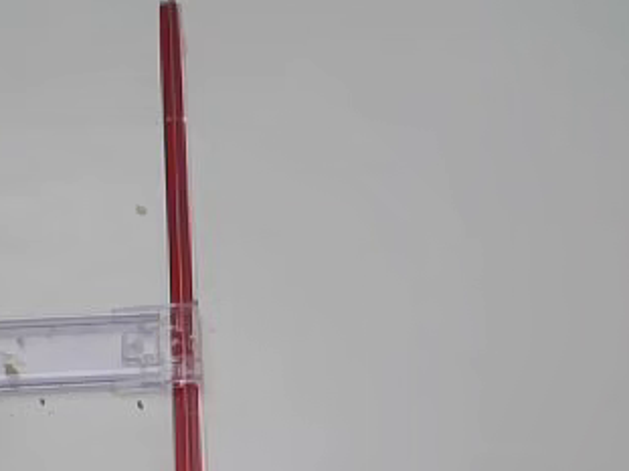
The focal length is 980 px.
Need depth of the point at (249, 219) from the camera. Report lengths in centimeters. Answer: about 43.0cm
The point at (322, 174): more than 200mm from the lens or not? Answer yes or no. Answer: yes
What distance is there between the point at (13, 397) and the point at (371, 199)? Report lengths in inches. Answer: about 6.9in
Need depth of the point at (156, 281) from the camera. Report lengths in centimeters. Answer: about 41.0cm
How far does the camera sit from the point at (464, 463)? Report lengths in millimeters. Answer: about 370mm
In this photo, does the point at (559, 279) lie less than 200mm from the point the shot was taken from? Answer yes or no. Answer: no
